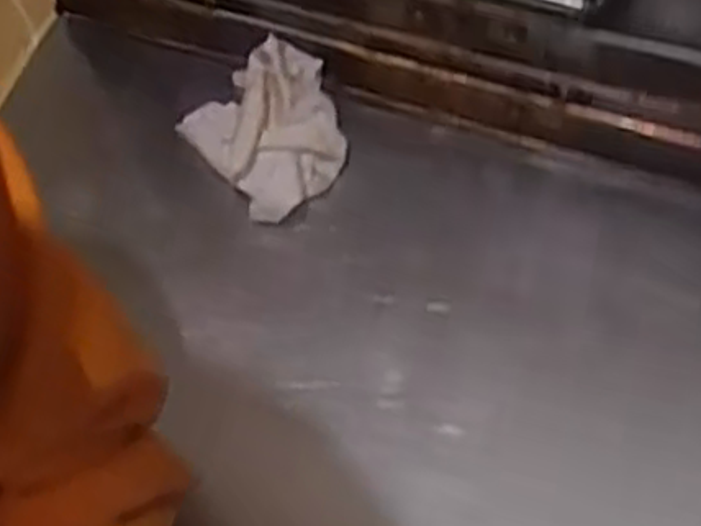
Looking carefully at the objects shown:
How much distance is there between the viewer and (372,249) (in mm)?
632

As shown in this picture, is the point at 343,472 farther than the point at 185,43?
No

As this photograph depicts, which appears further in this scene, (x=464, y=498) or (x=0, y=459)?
(x=464, y=498)

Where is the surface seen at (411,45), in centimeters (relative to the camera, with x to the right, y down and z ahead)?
(3.6, -12.9, 62.6)

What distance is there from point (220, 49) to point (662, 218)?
30.4cm

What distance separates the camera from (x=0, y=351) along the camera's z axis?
37.7cm

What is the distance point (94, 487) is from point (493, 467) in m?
0.232

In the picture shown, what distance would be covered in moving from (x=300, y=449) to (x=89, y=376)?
0.195 meters

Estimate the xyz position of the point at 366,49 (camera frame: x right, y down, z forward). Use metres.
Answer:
(0.009, -0.130, 0.648)

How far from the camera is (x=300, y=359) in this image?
0.603 meters

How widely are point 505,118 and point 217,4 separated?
0.647 feet

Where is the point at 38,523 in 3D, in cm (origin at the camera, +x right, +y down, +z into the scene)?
(-11.7, 9.8, 39.1)

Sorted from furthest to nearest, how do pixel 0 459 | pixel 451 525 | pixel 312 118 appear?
pixel 312 118 → pixel 451 525 → pixel 0 459

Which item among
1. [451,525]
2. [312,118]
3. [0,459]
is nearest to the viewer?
[0,459]

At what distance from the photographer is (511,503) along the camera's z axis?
0.546 metres

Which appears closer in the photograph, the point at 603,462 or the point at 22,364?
the point at 22,364

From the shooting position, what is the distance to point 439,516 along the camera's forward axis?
21.54 inches

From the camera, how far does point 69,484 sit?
39.6cm

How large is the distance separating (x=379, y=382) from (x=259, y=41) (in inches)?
9.49

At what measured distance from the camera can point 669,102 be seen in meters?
0.582

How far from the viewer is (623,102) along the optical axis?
595mm

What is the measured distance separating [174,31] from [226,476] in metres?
0.311

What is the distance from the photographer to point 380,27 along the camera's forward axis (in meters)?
0.623
